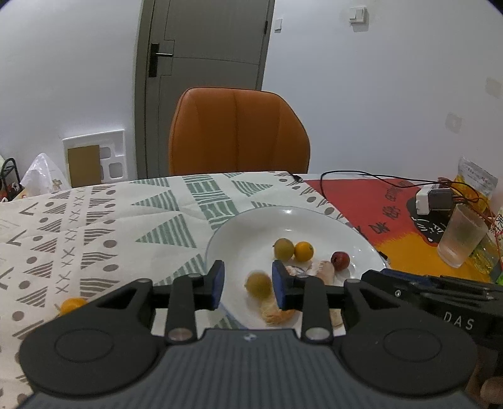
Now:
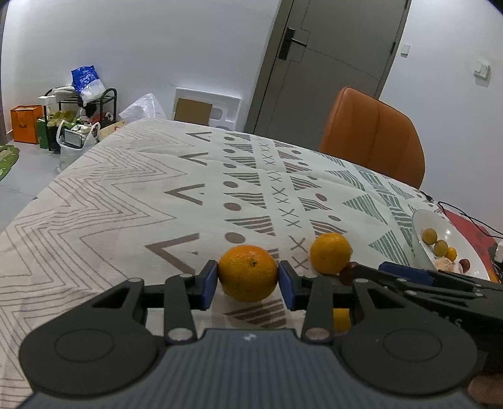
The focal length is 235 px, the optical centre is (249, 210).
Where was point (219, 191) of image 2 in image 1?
[22, 272]
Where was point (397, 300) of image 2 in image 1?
on the gripper
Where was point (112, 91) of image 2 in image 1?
[10, 161]
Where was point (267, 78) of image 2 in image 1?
[143, 100]
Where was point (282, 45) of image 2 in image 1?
[150, 63]
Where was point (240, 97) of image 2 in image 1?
[122, 128]
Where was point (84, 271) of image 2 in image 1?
out of view
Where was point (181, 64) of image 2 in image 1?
[62, 114]
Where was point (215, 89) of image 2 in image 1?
[97, 128]
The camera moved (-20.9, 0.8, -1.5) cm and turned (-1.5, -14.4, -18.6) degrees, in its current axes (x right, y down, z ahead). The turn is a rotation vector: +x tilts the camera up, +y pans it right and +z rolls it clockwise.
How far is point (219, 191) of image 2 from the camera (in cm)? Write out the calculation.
Same point in image 1: (22, 272)
Lens distortion: too large to triangulate
Estimated depth ≈ 26.4 cm
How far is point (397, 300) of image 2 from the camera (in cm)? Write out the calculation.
Same point in image 1: it moves with the camera, so can't triangulate
Estimated depth ≈ 7.1 cm
